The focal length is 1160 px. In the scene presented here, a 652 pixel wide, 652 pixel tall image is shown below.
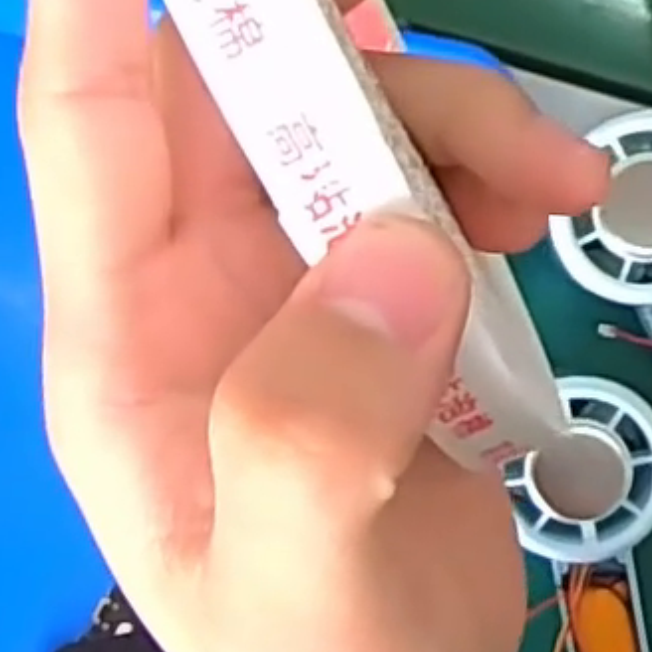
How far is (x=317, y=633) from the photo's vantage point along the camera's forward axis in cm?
13.6

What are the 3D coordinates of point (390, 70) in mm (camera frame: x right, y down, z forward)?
(10, -37, 174)

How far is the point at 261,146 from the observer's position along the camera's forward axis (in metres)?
0.136

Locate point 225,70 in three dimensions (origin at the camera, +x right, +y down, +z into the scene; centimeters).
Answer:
(-1.1, -2.8, 13.4)

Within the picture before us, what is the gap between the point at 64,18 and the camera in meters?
0.159

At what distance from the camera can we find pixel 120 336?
15.7 cm

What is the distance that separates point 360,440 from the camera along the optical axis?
0.412ft

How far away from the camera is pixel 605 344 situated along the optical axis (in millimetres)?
393

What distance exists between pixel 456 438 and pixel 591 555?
0.210 meters

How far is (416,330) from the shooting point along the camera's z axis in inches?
5.14

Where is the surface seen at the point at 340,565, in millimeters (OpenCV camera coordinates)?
(2, 28, 132)

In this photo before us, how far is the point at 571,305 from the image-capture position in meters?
0.397

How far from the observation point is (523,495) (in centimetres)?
36.1
